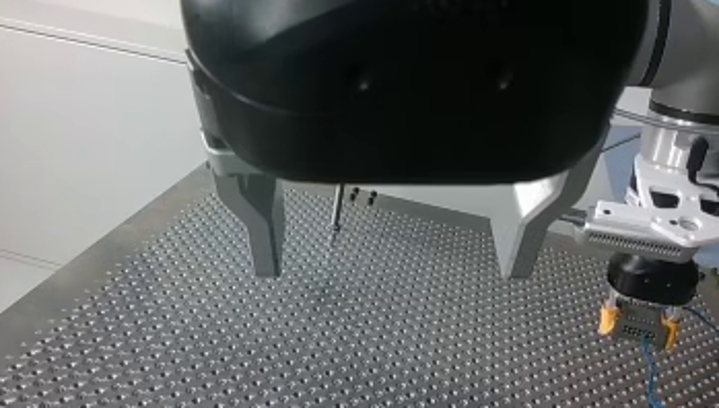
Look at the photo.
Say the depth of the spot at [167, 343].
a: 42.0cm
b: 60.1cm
b: 60.1cm
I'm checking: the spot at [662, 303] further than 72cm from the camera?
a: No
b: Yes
a: No
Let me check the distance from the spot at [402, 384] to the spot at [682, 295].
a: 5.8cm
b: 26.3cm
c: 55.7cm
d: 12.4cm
b: 26.3cm
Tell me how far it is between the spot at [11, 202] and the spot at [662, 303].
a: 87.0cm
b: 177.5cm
b: 177.5cm
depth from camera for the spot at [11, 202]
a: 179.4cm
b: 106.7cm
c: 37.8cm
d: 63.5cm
a: 179.4cm
